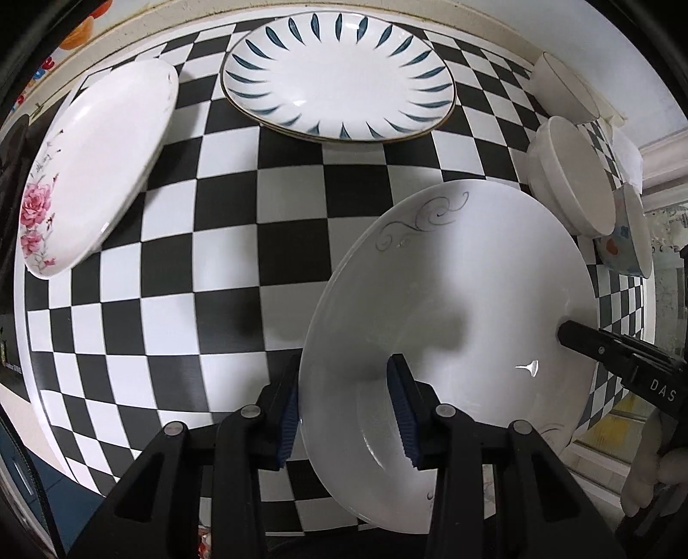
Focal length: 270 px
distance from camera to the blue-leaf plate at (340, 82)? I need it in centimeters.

I'd say 19.1 centimetres.

